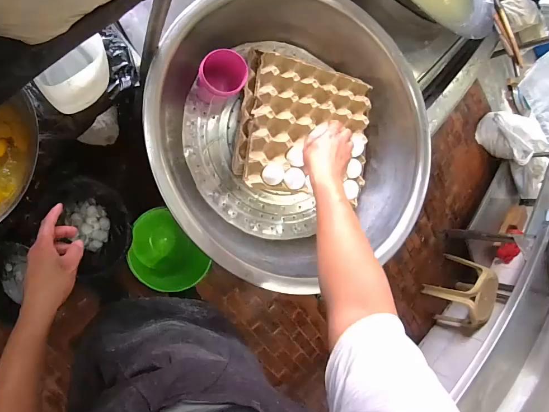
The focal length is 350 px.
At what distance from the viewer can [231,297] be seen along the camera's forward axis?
4.722ft

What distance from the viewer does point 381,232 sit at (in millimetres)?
779

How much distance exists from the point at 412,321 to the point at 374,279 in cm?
184.0

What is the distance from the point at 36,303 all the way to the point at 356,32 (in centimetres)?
86.2

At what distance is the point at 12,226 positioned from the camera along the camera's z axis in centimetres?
84.7

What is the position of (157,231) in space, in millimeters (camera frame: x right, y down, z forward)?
(-465, 101, 1323)

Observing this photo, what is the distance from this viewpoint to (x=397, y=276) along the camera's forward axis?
1.93 m

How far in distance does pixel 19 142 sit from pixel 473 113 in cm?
319.8

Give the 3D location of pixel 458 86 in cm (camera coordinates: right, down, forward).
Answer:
(64.9, -40.0, 101.4)

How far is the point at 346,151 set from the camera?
0.62 meters

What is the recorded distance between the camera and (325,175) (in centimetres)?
55.8

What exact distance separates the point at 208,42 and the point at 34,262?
0.57 meters

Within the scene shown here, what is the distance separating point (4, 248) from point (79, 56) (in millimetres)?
696

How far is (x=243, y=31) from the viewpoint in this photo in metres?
0.77

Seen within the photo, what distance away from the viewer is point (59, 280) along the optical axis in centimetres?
37.0

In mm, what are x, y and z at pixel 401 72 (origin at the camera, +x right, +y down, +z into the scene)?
(330, -329, 782)

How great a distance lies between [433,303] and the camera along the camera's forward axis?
6.889 ft

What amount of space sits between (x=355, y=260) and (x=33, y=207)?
0.96 m
